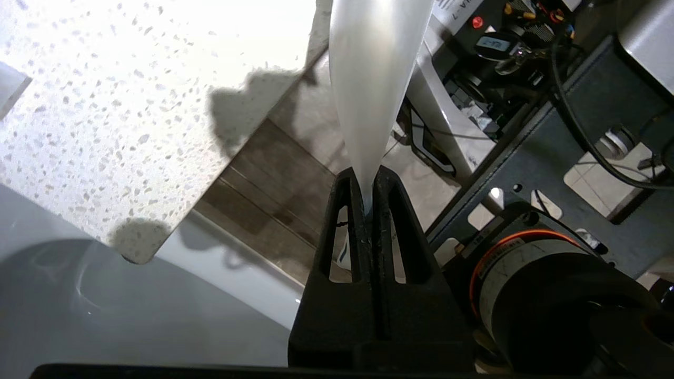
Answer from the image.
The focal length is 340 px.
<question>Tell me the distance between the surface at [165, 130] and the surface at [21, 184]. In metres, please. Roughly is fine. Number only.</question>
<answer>0.10</answer>
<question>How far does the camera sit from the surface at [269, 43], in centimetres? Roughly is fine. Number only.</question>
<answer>19</answer>
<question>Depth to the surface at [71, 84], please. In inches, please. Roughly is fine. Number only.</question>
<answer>7</answer>
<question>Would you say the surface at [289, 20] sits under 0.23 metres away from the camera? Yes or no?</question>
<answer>Yes</answer>
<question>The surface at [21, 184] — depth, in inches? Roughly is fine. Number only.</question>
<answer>8</answer>
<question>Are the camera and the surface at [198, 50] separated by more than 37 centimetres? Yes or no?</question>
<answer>No</answer>
